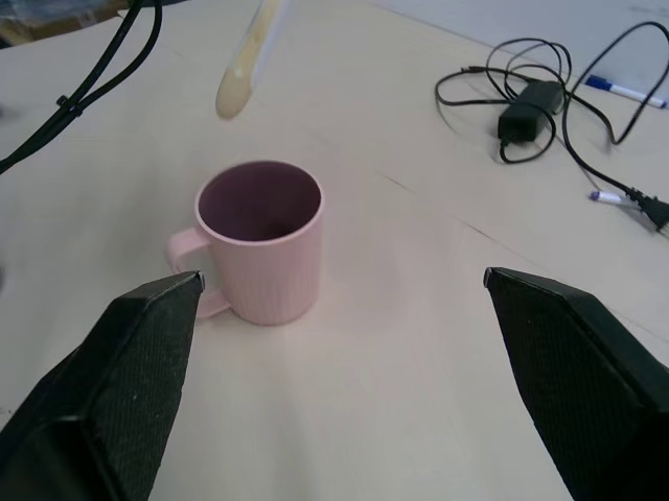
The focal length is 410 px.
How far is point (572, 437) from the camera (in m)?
0.069
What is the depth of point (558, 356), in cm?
7.2
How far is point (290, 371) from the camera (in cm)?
28.1
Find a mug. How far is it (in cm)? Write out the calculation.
Location: (258, 211)
Edges: (240, 316), (249, 163)
Span in pixels = √((249 − 240)² + (316 − 163)²) = 153 px
Actual span ≈ 10.7 cm
Depth = focal length × actual span / span in pixels = 410 × 10.7 / 153 = 28.7 cm
